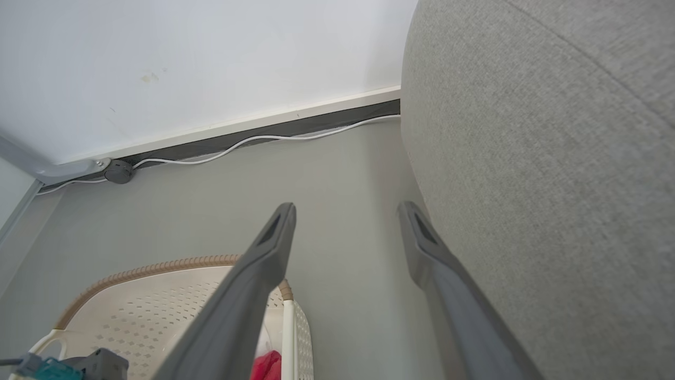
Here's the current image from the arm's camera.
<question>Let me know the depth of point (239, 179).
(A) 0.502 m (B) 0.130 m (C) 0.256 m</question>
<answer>(A)</answer>
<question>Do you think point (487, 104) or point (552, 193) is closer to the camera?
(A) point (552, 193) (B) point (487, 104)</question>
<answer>(A)</answer>
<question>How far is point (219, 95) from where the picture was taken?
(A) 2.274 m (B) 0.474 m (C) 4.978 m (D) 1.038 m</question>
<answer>(B)</answer>
